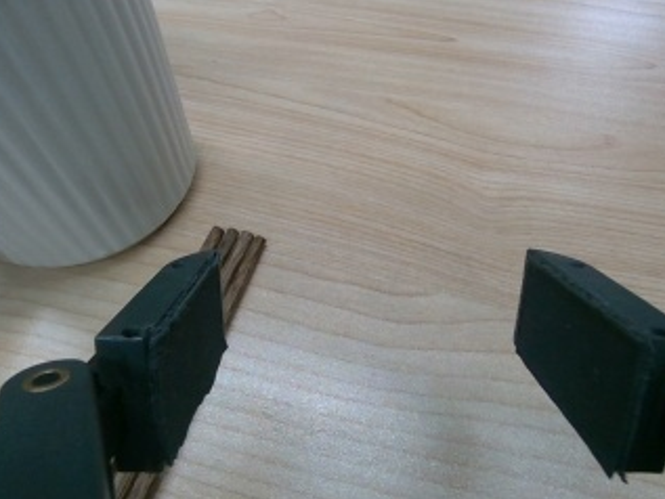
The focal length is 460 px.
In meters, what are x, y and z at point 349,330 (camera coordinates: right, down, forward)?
(0.005, 0.026, 0.145)

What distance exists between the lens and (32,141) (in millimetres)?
112

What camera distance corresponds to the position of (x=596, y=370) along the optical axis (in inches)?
2.91

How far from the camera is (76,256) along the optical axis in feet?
0.488

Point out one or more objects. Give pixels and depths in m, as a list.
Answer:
- chopsticks (236, 258): 0.156 m

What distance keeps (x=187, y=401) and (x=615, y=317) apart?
0.070 m

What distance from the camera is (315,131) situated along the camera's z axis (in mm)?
197

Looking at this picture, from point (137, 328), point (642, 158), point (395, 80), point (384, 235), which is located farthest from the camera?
point (395, 80)

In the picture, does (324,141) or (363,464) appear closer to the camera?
(363,464)

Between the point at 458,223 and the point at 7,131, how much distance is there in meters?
0.140

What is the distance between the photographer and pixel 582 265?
0.088 meters

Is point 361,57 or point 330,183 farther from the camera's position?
point 361,57

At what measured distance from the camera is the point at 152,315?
0.070 metres

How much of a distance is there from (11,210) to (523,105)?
7.92 inches

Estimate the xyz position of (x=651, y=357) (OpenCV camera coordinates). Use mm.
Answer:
(45, 15, 64)

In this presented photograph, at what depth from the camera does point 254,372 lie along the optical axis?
0.138m

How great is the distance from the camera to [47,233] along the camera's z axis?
0.449 ft

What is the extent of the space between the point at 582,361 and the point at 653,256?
11.1 cm
